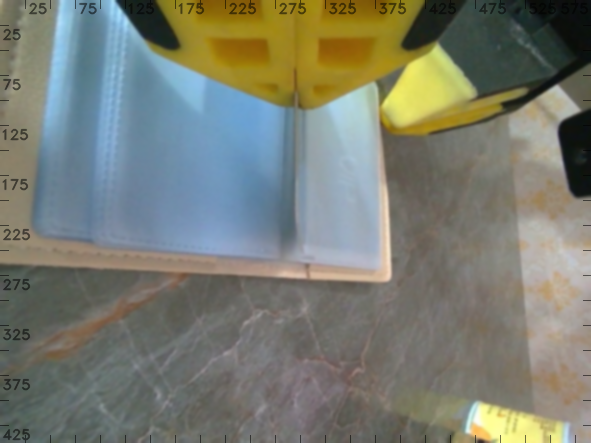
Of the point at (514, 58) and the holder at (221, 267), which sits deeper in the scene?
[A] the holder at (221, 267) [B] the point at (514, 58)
B
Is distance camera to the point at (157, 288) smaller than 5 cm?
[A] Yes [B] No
B
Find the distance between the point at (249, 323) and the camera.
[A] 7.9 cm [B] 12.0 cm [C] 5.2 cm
B
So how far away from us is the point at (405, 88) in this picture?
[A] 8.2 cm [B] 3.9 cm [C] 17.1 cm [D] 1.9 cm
C
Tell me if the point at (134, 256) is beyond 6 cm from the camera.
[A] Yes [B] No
A
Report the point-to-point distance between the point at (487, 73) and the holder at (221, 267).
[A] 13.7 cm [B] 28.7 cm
A
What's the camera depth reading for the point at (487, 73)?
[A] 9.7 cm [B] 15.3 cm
B
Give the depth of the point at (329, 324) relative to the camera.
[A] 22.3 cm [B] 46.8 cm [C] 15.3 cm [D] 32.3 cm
C
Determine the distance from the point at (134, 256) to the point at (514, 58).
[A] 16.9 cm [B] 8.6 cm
A
